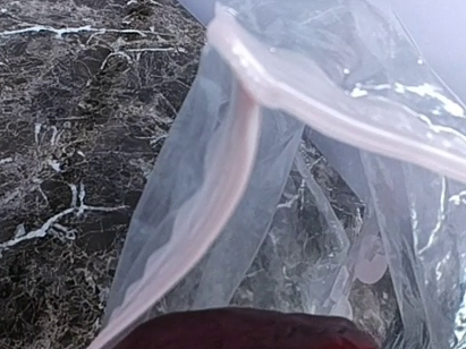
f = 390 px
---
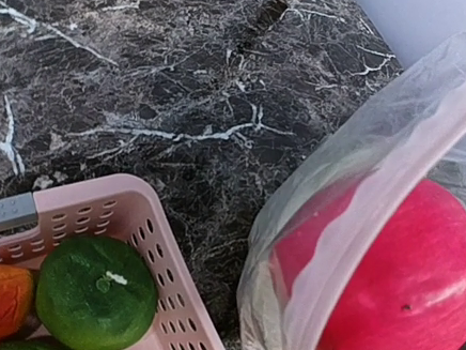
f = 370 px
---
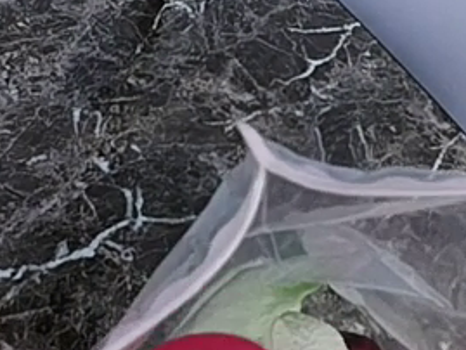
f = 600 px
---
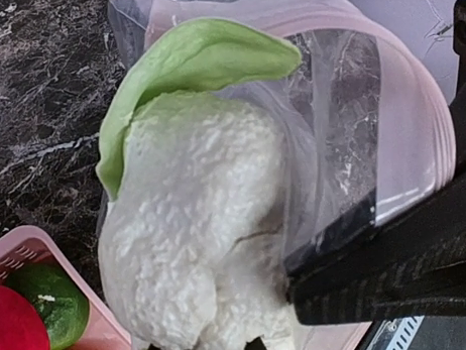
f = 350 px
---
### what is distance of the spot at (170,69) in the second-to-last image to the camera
0.492 m

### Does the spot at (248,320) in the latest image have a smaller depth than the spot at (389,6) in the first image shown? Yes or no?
Yes

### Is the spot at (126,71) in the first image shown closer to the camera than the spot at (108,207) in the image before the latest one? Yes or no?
No

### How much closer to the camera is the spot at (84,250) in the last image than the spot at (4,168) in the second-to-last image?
0.089 m

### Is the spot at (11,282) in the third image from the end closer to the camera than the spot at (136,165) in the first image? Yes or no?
Yes

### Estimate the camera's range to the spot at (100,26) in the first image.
0.483 m

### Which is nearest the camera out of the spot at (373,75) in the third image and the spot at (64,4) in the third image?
The spot at (64,4) in the third image

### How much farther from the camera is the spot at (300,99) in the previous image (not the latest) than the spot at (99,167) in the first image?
0.190 m

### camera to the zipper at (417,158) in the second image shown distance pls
0.075 m

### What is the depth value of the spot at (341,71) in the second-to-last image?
0.595 m

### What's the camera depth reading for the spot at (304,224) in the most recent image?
0.068 m

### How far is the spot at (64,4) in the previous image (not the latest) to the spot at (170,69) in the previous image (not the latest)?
0.109 m

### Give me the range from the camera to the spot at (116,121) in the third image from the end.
0.296 m

